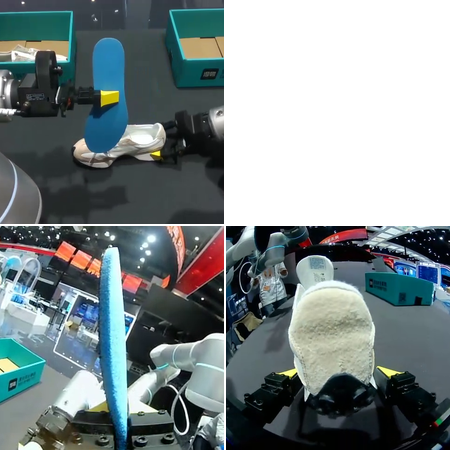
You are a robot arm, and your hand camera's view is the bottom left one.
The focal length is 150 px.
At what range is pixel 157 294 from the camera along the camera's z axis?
7.270 ft

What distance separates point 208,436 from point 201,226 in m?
4.955

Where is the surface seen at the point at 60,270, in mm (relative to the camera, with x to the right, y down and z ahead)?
(-2412, -3079, 6154)

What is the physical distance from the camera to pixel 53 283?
6.126 metres

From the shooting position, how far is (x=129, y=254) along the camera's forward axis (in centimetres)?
586.5

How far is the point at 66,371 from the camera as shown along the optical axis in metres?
3.134

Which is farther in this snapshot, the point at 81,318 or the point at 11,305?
the point at 81,318

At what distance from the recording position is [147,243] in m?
4.714

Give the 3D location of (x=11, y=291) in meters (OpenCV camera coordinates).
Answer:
(-3.637, -1.654, 4.248)

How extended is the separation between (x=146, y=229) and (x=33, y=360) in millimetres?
5296

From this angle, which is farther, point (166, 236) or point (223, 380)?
point (166, 236)

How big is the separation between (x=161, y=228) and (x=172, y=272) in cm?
209.9

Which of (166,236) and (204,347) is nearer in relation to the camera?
(204,347)

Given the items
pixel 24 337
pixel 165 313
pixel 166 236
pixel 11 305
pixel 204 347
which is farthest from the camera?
pixel 11 305

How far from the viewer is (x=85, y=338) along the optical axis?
19.077ft

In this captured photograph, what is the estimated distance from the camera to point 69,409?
1.298 ft

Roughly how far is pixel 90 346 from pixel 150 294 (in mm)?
3680

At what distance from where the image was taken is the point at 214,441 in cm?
85.8

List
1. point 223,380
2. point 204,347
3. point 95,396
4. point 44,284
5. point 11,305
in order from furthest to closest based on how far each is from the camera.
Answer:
1. point 44,284
2. point 11,305
3. point 95,396
4. point 204,347
5. point 223,380

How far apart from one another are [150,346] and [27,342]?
9.928 ft

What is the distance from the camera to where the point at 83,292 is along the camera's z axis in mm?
6312

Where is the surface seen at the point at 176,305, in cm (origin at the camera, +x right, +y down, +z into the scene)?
(100.5, -52.5, 217.4)

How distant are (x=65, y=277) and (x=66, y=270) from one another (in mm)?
356
